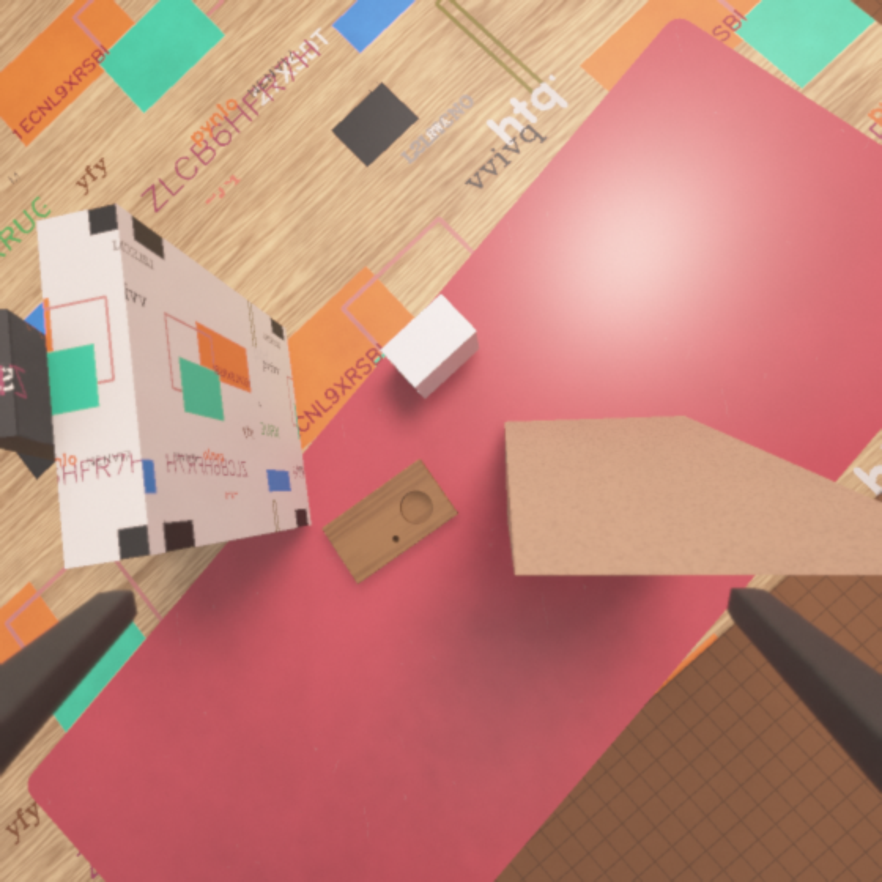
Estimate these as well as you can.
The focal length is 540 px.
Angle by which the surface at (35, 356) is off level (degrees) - 70°
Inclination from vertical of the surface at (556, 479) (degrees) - 16°
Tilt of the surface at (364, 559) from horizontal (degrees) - 0°
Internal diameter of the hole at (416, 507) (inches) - 0.8 inches
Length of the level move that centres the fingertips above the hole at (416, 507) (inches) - 1.6 inches
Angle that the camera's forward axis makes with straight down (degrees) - 8°
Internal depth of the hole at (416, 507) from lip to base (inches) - 0.2 inches
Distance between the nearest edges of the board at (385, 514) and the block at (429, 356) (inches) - 1.5 inches
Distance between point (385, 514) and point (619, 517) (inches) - 7.5 inches
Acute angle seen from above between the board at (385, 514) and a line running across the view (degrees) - 35°
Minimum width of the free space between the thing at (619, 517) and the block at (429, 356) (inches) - 1.7 inches
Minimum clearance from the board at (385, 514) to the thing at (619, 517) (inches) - 1.2 inches
